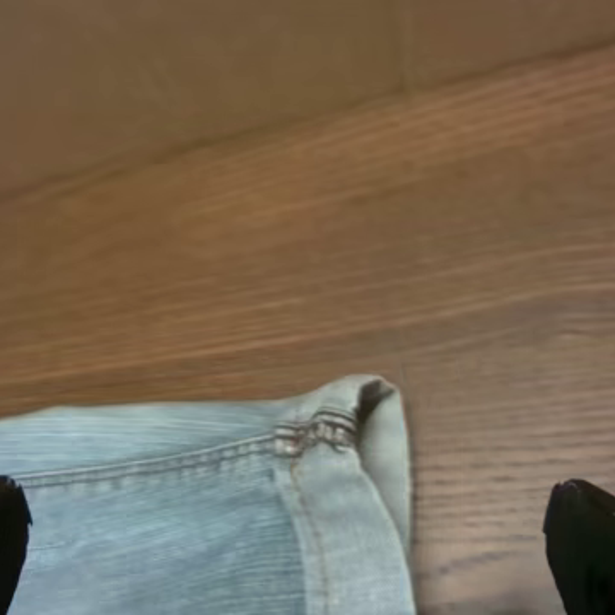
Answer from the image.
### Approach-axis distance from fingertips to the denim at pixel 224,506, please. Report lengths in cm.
About 10.5 centimetres.

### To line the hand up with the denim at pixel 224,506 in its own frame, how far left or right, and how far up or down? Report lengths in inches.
Left by 1.0 inches, then down by 4.0 inches.

